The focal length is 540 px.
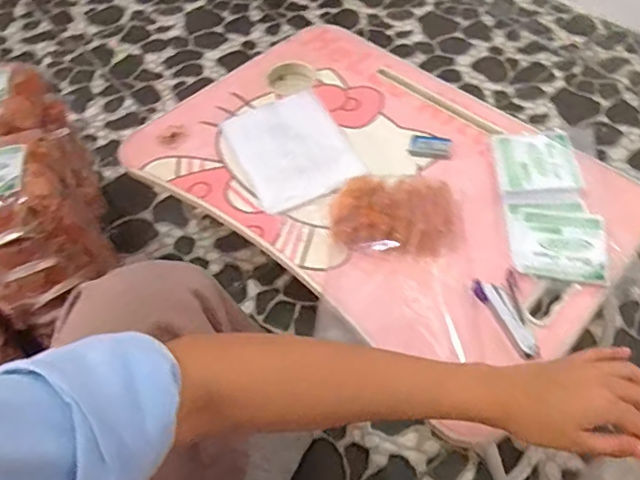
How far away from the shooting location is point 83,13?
1.27 meters

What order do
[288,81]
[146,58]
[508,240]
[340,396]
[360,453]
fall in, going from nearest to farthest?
[340,396] → [508,240] → [360,453] → [288,81] → [146,58]

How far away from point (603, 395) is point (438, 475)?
1.210 feet

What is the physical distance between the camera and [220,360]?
0.32 metres

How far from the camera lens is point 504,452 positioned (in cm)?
68.2

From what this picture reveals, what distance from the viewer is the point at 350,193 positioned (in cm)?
58.6

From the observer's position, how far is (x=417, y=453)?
69.9 centimetres

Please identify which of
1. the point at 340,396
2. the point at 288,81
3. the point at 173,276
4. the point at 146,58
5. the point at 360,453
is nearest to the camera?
the point at 340,396

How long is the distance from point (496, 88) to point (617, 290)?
49.9cm

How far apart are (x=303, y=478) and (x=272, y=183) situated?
36.9cm

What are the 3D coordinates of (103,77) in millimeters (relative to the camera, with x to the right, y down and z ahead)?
(-436, -336, 1169)

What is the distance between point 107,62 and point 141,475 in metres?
1.10

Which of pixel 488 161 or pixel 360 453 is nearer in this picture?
pixel 488 161

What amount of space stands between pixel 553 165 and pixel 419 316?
0.26 m

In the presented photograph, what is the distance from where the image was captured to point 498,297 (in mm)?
520

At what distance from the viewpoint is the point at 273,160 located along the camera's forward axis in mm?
677

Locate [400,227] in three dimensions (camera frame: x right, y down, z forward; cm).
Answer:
(8.5, -1.3, 55.8)

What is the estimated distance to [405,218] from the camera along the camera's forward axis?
556mm

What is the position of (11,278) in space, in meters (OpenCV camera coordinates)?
(-0.352, 0.043, 0.687)

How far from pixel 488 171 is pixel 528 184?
0.172 feet

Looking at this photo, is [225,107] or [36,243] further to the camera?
[225,107]

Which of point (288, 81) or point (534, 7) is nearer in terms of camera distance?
point (288, 81)

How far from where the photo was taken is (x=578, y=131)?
0.66m
